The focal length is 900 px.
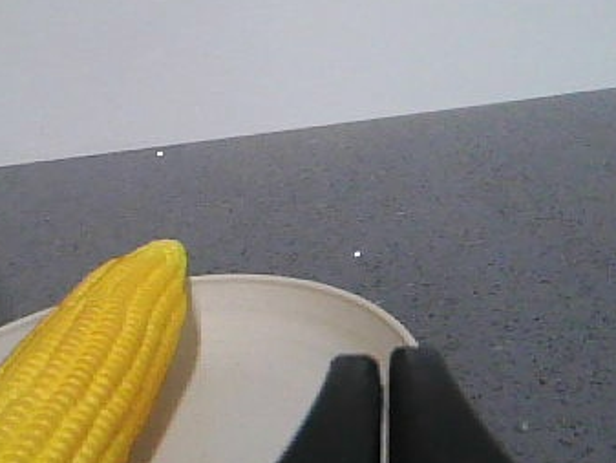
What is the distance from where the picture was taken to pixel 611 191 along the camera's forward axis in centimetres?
44.3

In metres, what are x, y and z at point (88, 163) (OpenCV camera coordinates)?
(-0.137, -0.043, 0.581)

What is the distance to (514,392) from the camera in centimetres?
30.3

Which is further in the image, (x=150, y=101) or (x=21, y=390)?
(x=150, y=101)

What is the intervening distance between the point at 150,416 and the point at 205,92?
36.0cm

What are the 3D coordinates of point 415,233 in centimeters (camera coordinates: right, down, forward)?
(5.1, 0.0, 42.9)

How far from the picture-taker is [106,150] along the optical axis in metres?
0.650

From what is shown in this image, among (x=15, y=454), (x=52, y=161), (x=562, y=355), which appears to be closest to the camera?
(x=15, y=454)

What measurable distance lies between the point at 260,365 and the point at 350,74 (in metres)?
0.339

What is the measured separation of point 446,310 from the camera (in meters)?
0.359

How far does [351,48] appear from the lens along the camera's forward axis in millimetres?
618

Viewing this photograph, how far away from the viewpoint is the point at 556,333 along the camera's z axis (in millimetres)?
332

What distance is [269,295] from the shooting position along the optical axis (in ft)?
1.171

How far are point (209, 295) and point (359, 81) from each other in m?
0.301

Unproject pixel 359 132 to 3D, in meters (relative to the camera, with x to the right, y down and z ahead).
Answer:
(0.032, -0.064, 0.577)

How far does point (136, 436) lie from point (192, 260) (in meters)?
0.148

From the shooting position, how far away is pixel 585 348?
320 millimetres

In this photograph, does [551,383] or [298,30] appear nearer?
[551,383]

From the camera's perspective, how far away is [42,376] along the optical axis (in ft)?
0.917

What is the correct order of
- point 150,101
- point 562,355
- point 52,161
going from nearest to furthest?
1. point 562,355
2. point 52,161
3. point 150,101

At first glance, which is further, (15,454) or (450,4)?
(450,4)

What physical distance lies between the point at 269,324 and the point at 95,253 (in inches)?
5.71

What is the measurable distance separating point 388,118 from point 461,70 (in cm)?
7.0
